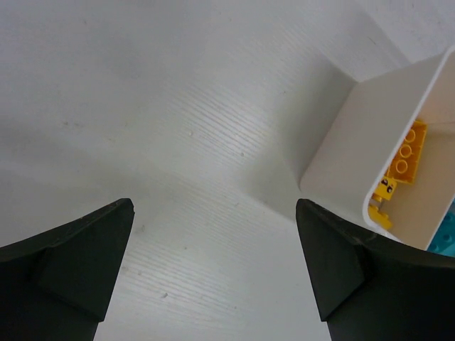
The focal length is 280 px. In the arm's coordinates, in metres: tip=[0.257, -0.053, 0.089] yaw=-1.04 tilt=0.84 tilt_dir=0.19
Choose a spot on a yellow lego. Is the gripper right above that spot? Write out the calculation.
Yellow lego: pixel (402, 170)
Where the gripper would land: (185, 183)
Gap right in the image ≈ 0.215 m
Gap up in the image ≈ 0.003 m
Image right, in the arm's axes = (cos(yaw), sin(yaw)) = (cos(-1.04), sin(-1.04)) = (0.506, -0.862)
Image up, in the arm's axes = (-sin(yaw), cos(yaw)) = (0.862, 0.506)
Move = gap right × image right + gap up × image up = 0.215 × (0.506, -0.862) + 0.003 × (0.862, 0.506) = (0.111, -0.184) m
Target = tip + move = (0.257, -0.053) + (0.111, -0.184) = (0.368, -0.237) m
Distance to move = √(0.111² + (-0.184)²) = 0.215 m
Lined up (within 0.02 m)? 0.215 ≥ 0.02, so no
